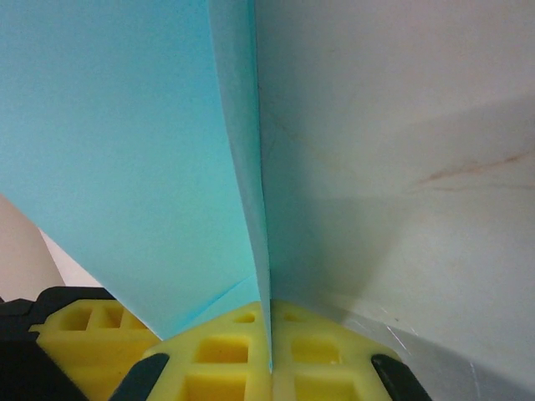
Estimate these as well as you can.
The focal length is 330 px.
For the TCP to reach the paper at (118, 163), what translation is needed in the TCP frame (millimetres)?
Answer:
left: 42 millimeters / up: 41 millimeters / forward: 15 millimeters
